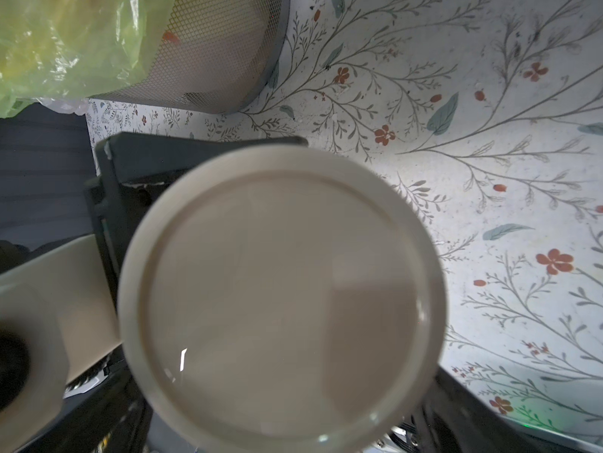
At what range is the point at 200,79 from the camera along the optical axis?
0.262 meters

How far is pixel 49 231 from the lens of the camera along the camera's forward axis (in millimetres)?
598

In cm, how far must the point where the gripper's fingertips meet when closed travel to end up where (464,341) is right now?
22.8

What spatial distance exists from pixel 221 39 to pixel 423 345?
0.285 meters

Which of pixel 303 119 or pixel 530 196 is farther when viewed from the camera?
pixel 303 119

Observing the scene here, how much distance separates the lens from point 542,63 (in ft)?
0.636

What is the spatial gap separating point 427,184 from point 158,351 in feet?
0.812

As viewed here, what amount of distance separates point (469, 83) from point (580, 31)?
0.062 meters

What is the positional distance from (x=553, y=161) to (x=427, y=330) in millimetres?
218

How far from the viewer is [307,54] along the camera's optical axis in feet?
0.931

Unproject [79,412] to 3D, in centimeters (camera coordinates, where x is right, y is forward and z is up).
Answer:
(-5.8, 6.3, -4.5)

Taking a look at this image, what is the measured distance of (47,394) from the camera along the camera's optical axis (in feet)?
0.206

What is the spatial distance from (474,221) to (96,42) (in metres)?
0.304

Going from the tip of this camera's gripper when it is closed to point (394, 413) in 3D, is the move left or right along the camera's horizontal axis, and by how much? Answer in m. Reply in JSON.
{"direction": "right", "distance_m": 0.029}

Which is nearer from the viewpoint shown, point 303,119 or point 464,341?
point 464,341

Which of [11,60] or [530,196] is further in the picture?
[530,196]

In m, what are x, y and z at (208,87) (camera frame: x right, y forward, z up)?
(-0.106, 0.278, 0.146)

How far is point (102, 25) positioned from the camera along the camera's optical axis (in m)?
0.139

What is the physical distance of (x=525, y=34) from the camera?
19.6 cm

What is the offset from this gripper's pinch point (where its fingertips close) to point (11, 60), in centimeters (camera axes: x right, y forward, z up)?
(-15.5, 3.3, 13.5)

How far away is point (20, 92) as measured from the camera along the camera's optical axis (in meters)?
0.143

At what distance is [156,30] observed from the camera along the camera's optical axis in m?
0.168

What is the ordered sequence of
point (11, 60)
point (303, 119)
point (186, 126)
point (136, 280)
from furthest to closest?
point (186, 126) → point (303, 119) → point (11, 60) → point (136, 280)

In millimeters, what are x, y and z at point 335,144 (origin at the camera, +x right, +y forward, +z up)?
(37, 285, 85)

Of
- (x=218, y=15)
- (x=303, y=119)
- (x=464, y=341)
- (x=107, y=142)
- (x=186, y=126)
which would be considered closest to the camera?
(x=107, y=142)

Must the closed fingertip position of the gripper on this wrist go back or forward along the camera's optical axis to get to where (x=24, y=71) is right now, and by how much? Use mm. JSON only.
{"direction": "forward", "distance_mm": 40}
